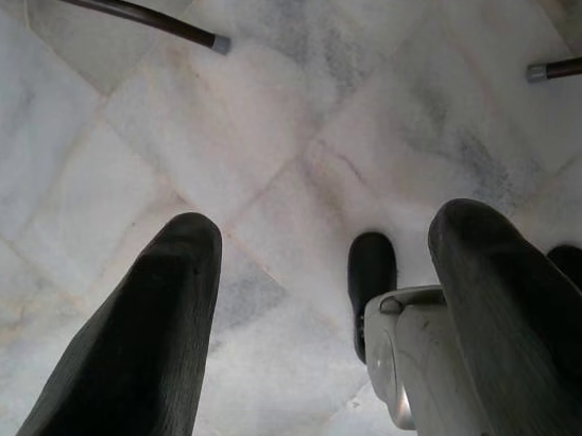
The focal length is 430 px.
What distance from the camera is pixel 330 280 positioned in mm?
647

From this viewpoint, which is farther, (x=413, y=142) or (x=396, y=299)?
(x=413, y=142)

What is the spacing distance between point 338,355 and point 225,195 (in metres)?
0.294

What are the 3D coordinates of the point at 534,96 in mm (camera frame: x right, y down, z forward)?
(347, -174, 603)

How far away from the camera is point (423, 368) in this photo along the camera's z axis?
21.2 cm

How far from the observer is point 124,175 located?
670 millimetres

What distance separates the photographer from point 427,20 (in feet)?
1.994

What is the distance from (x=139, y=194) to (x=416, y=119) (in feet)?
1.416

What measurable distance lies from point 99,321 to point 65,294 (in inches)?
28.48

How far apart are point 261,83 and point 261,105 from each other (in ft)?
0.108

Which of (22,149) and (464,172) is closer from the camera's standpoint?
(464,172)

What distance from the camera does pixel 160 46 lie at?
2.121ft

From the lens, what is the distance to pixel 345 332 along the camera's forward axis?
0.649 metres

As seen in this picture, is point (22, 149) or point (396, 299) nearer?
point (396, 299)

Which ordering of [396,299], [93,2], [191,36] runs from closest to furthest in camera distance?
[396,299] → [93,2] → [191,36]

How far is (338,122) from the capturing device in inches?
24.82

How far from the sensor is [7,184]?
691 mm

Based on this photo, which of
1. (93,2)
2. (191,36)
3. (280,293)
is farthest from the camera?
(280,293)

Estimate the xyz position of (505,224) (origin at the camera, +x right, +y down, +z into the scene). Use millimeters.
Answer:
(45, 1, 90)

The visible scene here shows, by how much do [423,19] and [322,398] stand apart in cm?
57.8

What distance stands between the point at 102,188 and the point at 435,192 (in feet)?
1.661

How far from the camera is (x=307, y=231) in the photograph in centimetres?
64.6

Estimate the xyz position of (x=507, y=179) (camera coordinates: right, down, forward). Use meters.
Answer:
(0.311, -0.055, 0.615)
